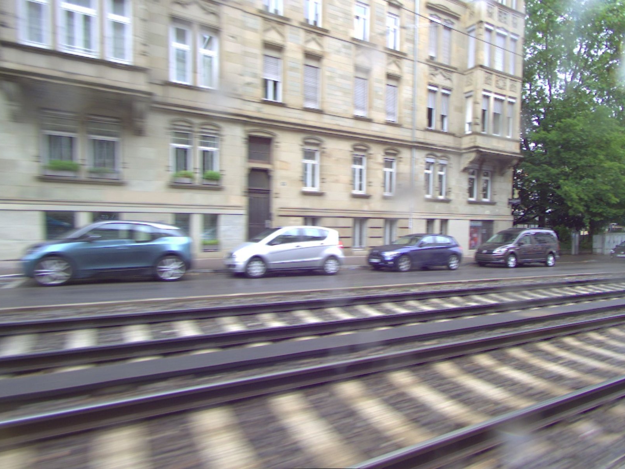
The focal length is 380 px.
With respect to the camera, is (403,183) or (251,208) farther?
(403,183)

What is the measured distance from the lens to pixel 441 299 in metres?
8.28

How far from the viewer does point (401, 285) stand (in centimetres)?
906

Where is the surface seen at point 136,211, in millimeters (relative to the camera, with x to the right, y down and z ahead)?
(-6303, -802, 14196)

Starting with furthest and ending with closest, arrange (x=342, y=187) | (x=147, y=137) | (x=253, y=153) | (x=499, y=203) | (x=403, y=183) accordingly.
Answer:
1. (x=499, y=203)
2. (x=403, y=183)
3. (x=342, y=187)
4. (x=253, y=153)
5. (x=147, y=137)

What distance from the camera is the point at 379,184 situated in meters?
19.3

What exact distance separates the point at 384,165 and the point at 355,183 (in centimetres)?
207

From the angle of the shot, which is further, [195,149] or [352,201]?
[352,201]

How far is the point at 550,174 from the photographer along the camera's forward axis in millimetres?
22696

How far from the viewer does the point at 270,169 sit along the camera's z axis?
660 inches

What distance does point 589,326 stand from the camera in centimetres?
616

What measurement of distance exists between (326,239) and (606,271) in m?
10.5

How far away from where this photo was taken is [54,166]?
13.0 metres

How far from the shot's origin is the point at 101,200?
45.1ft

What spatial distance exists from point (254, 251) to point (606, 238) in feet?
99.0

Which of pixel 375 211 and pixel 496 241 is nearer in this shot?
pixel 496 241

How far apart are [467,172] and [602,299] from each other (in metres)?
15.8

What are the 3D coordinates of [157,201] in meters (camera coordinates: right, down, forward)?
(-5.69, -1.17, 14.53)

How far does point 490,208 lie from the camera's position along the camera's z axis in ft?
76.4

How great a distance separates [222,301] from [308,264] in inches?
219

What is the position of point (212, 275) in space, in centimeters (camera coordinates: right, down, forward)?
(-295, 117, 1158)

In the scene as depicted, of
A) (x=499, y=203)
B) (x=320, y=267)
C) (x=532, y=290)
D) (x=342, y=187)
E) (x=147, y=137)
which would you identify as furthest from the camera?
(x=499, y=203)

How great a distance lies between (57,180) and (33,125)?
1761mm
